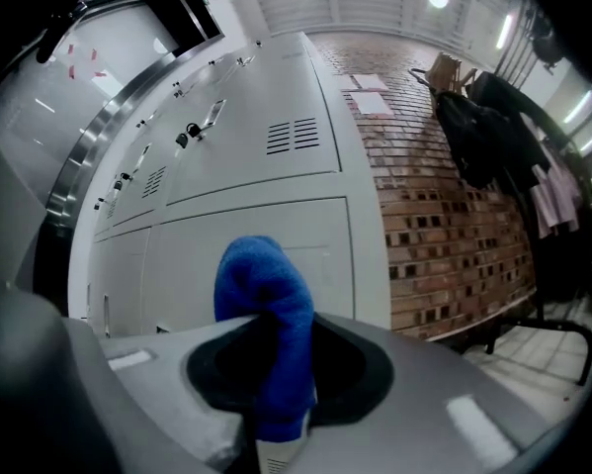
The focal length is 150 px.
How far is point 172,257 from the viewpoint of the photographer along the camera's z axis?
16.0 cm

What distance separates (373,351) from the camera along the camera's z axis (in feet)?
0.175

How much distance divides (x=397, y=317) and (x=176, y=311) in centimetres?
62.9

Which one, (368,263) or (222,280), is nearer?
(222,280)

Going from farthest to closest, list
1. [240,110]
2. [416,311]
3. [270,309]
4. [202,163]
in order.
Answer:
[416,311], [240,110], [202,163], [270,309]

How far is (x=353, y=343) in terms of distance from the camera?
6.1 cm

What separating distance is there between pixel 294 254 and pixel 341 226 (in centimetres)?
4.9

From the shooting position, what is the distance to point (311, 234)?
13.3 cm

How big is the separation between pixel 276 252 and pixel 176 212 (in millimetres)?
186

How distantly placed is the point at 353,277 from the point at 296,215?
7.5 cm

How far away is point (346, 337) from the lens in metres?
0.067

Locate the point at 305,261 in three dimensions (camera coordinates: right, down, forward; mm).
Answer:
(9, 21, 128)

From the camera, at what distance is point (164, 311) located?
5.63 inches

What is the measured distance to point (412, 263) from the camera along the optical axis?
48.0 centimetres

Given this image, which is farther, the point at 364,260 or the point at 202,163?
the point at 202,163

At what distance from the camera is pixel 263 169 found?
0.540 feet

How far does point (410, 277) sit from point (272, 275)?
595 millimetres

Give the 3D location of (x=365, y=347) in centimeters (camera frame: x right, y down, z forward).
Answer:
(3.3, 5.1, 5.7)

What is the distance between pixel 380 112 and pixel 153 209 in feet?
3.817

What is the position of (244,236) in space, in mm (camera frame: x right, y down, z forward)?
(-52, -1, 146)

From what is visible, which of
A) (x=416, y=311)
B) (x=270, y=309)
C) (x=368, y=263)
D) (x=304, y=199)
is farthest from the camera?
(x=416, y=311)

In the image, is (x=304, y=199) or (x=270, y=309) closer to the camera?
(x=270, y=309)

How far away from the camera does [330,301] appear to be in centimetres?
11.5
